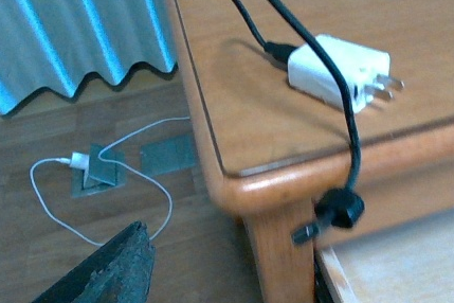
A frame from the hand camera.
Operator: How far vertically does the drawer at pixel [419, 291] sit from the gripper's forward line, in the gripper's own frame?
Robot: down by 221 millimeters
